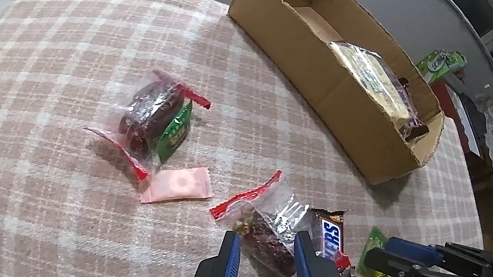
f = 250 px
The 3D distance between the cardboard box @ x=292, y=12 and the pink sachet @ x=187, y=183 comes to 165 mm.
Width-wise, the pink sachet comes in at 20 mm.
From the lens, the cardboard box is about 181 mm away.
